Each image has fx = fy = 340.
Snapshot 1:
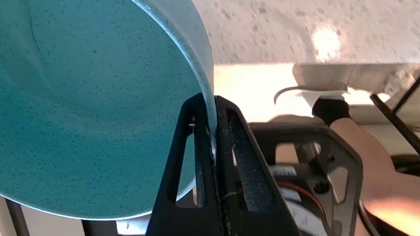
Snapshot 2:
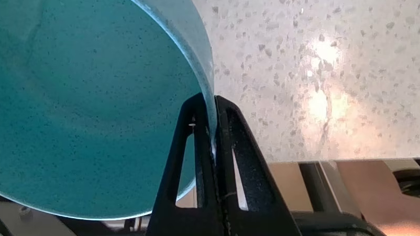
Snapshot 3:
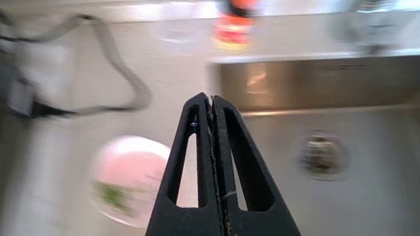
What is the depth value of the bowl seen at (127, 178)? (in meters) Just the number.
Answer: 0.499
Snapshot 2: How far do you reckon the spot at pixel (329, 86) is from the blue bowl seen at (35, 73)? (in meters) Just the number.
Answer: 0.157
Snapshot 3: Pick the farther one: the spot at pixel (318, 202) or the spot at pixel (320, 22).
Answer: spot at pixel (318, 202)
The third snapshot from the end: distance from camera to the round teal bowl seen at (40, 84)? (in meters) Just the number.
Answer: 0.153
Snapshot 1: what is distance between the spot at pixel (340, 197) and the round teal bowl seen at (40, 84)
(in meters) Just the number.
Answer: 0.244
